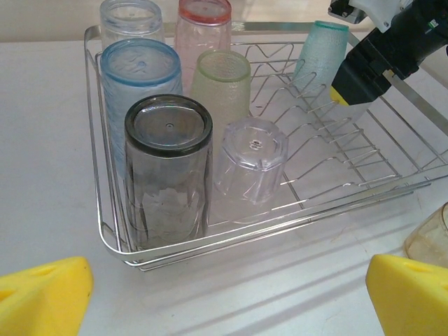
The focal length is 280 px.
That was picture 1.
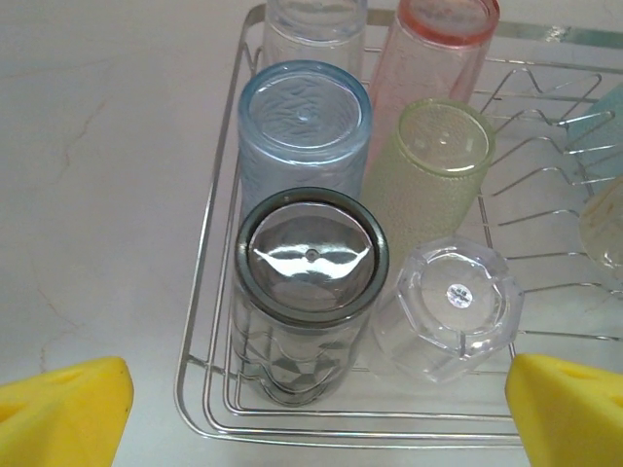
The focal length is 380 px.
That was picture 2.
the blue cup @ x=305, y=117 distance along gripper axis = 11.8 centimetres
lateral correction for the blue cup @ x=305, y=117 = left 0.6 centimetres
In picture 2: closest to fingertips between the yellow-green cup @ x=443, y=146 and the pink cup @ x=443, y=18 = the yellow-green cup
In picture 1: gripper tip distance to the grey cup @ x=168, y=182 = 10.7 centimetres
